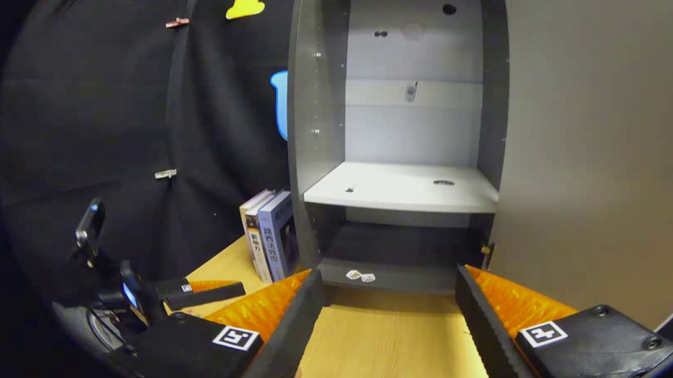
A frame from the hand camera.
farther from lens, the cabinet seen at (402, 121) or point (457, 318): the cabinet seen at (402, 121)
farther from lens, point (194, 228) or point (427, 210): point (194, 228)
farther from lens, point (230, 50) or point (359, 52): point (230, 50)
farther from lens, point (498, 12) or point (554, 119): point (498, 12)
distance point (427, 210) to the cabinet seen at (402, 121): 300 millimeters
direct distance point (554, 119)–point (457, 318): 488 millimeters
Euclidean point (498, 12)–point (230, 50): 899 millimeters
